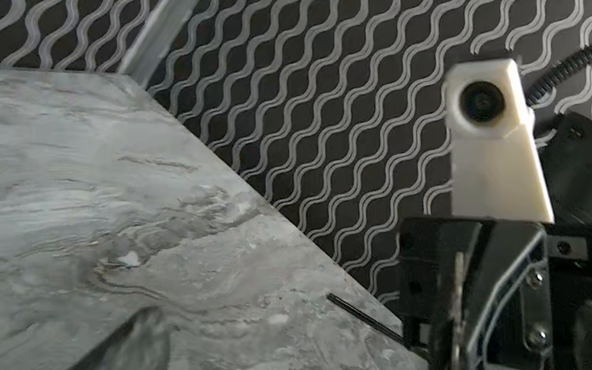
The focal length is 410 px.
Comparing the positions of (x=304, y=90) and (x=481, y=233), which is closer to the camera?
(x=481, y=233)

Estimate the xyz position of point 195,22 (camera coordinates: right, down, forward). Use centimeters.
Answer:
(-18.9, -29.3, 80.2)

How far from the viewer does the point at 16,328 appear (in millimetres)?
375

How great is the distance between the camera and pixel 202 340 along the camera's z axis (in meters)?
0.462

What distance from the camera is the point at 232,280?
55.1cm

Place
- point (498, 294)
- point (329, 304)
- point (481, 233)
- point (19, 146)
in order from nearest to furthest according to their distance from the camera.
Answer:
point (498, 294) → point (481, 233) → point (19, 146) → point (329, 304)

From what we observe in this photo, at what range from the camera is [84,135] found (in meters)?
0.595

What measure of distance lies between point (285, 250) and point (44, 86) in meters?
0.393

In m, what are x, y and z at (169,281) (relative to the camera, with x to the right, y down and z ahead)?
(-0.124, 0.087, 0.492)

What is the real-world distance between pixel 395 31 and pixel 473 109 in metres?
0.529

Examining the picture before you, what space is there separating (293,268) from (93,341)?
286mm

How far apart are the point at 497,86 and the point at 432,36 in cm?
52.0

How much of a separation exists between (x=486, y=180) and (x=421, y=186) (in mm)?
521

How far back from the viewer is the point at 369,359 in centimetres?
58.8

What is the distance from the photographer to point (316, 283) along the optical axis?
0.652 metres

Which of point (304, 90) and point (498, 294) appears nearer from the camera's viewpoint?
point (498, 294)

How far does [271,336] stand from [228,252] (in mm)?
119

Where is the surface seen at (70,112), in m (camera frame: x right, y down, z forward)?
(-0.293, -0.098, 0.614)

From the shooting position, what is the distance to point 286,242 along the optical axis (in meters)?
0.686

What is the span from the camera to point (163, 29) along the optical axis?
80.5 centimetres

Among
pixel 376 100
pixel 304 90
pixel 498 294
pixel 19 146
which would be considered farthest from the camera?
pixel 304 90

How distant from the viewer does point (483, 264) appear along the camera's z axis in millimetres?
158
